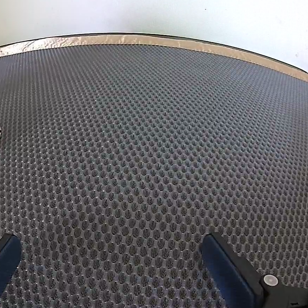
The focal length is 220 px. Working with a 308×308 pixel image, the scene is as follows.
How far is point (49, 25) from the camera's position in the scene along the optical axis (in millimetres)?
358

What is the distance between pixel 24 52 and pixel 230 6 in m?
0.410

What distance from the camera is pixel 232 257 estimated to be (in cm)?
8.2

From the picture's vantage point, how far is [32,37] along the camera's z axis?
14.62 inches

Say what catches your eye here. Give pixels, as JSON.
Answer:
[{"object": "grey mesh mat", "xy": [148, 162]}]

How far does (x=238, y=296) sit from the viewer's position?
6.6cm

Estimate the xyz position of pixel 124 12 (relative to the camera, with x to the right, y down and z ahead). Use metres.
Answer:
(-0.044, -0.282, 0.362)

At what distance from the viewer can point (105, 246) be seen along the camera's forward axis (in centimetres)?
11.2

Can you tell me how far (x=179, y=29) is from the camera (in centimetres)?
39.0

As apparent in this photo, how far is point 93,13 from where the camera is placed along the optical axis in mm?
355

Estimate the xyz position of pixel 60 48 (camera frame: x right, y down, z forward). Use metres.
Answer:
(-0.142, -0.176, 0.297)

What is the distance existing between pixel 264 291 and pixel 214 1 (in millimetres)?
467

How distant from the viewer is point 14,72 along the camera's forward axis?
24.6 cm

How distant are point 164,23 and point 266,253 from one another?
42.1cm
